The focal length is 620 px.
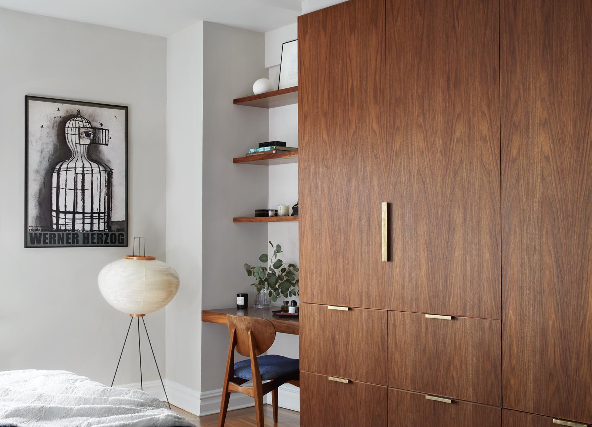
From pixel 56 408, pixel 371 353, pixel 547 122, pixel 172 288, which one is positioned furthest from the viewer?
pixel 172 288

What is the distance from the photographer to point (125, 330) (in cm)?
454

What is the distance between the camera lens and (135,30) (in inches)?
182

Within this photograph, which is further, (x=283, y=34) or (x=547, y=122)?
(x=283, y=34)

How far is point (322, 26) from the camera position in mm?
3442

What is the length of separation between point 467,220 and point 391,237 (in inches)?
17.1

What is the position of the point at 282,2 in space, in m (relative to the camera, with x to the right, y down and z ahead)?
(-0.08, -1.27, 3.76)

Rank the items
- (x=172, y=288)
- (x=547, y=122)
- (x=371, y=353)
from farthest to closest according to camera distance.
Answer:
(x=172, y=288), (x=371, y=353), (x=547, y=122)

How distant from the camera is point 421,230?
116 inches

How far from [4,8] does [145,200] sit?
1.55m

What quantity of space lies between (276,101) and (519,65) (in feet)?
6.72

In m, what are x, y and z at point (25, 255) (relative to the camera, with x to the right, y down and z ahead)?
(-1.78, 0.28, 4.15)

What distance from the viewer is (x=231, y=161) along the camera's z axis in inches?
176

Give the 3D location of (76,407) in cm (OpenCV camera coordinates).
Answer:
(-74, 65, 210)

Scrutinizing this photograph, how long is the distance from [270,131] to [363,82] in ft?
5.08

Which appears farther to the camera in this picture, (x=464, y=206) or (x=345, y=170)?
(x=345, y=170)

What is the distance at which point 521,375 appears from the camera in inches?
101

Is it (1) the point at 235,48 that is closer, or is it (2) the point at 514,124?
(2) the point at 514,124

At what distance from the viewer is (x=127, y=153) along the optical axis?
15.0ft

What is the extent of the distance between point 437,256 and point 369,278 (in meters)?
0.43

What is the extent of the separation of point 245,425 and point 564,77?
283 centimetres

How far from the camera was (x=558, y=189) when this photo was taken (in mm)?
2477

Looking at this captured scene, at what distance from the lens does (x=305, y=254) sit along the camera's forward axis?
3.48 meters
